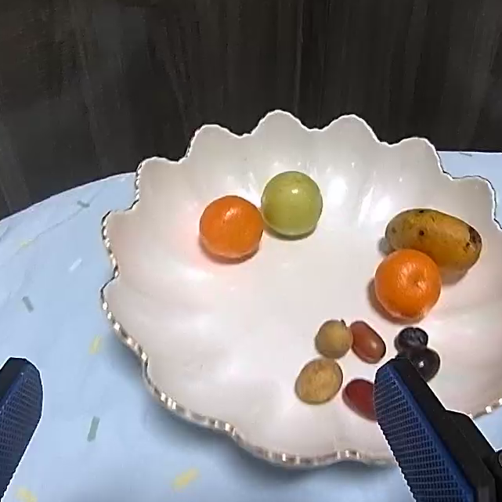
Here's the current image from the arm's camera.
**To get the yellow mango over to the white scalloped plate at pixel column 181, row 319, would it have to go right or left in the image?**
Left.

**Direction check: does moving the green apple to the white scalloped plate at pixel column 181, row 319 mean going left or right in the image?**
Left.

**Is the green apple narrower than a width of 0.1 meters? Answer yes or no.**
Yes.

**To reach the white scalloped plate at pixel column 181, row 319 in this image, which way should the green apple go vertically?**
Down.

